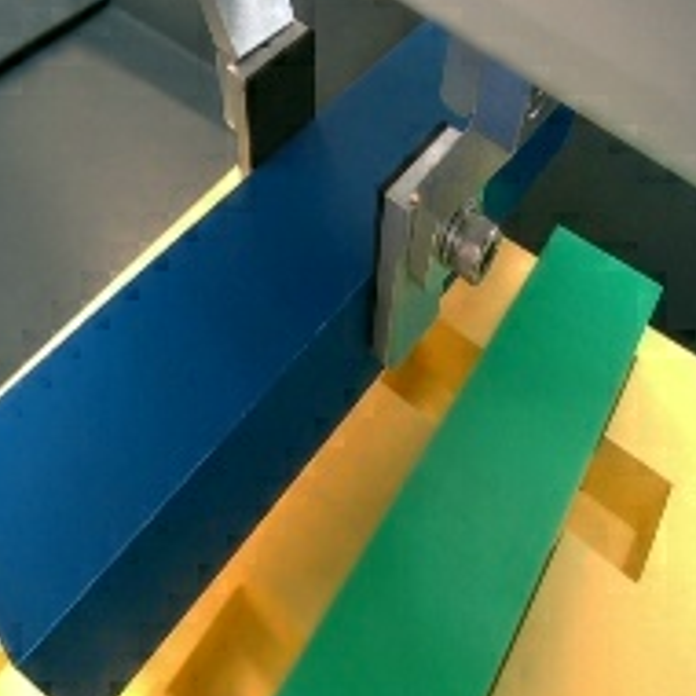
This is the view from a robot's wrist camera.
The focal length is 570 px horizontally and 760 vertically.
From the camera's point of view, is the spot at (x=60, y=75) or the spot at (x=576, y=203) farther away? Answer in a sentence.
The spot at (x=60, y=75) sits farther back.
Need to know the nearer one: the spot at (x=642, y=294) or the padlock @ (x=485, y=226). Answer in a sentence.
I don't see the padlock anywhere in the frame.
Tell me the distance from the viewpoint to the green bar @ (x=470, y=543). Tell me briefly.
Somewhere near 146 mm.
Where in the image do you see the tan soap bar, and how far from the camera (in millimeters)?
The camera can't see the tan soap bar from here.
